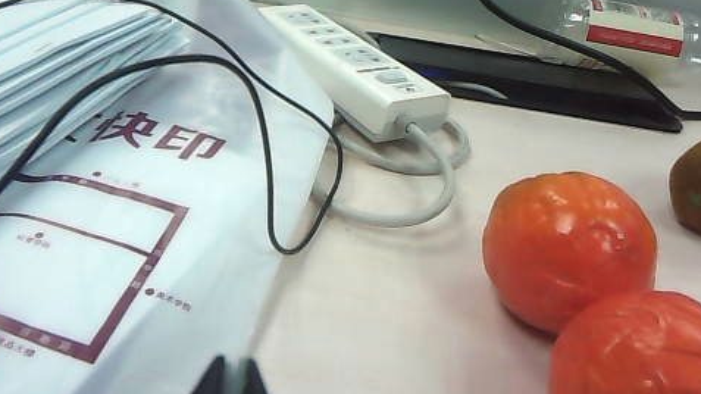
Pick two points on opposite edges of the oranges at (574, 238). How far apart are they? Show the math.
Real size ≈ 7.6 cm
Endpoints: (491, 282), (639, 205)
Apparent size = √((639 - 491)² + (282 - 205)²) = 167 px
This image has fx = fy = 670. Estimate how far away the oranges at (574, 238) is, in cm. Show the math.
Distance from the camera = focal length · real size / apparent size = 670 · 7.6 / 167 = 30.5 cm
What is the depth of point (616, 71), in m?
0.607
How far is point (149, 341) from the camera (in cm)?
26.8
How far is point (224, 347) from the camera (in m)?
0.287
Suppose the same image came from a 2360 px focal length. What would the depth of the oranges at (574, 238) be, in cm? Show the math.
Distance from the camera = focal length · real size / apparent size = 2360 · 7.6 / 167 = 107.4 cm
